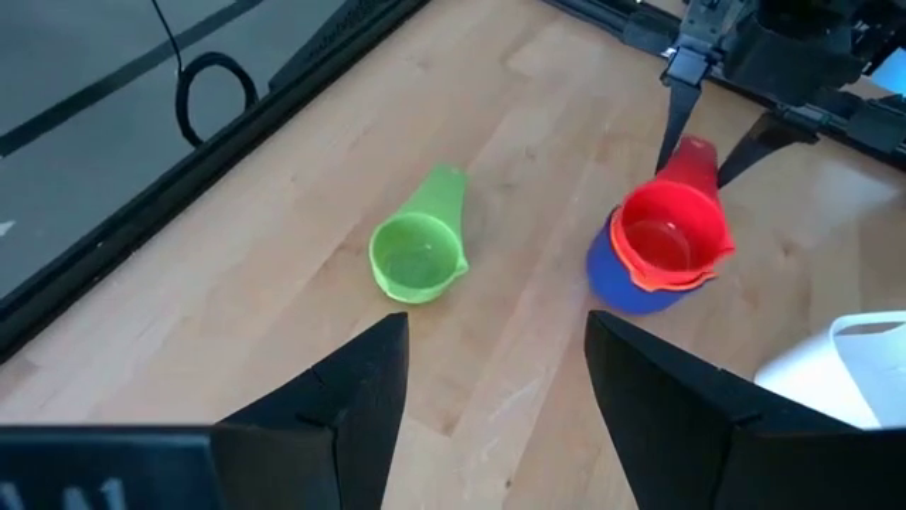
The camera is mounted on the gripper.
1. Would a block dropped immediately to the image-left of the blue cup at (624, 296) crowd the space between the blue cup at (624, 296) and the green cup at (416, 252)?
yes
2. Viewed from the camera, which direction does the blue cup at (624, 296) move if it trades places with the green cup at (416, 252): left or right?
left
